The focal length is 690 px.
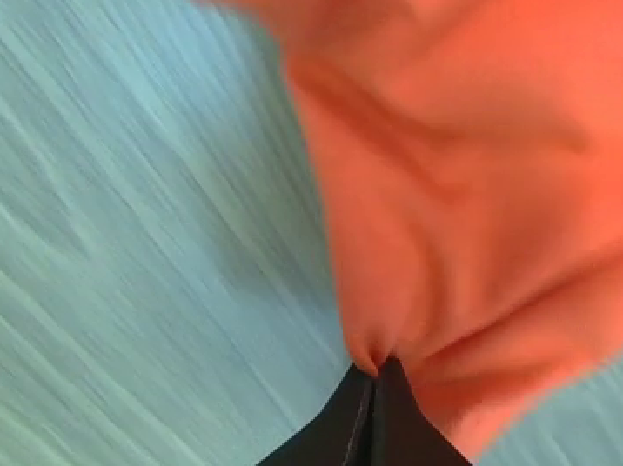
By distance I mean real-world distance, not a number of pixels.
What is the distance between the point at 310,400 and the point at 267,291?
0.04 m

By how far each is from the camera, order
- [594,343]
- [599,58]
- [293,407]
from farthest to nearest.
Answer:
[293,407] > [594,343] > [599,58]

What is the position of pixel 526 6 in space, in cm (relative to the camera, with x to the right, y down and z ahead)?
(4.1, -4.3, 13.0)

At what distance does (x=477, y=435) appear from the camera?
16.7 centimetres

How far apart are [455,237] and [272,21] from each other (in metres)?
0.06

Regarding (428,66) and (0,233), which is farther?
(0,233)

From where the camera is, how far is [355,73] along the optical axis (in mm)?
136

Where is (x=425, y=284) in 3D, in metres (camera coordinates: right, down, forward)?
(0.025, 0.011, 0.148)

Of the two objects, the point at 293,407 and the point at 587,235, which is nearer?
the point at 587,235

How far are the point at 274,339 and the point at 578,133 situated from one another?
0.08 metres

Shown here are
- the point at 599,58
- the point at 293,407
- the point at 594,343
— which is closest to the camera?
the point at 599,58

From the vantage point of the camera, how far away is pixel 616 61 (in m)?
0.13

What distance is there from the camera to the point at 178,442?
0.18 meters

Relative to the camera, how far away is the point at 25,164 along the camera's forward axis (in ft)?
0.48

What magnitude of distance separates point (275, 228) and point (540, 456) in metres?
0.10

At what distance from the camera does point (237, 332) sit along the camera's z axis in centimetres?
16.6

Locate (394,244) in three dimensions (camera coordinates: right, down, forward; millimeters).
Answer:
(18, 2, 145)

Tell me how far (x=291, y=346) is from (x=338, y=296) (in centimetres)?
2.6

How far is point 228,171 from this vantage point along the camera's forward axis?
0.15 metres

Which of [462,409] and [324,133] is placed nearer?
[324,133]

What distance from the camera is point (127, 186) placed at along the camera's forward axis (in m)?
0.15

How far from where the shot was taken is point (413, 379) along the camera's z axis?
157mm

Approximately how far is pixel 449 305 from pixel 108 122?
0.260ft
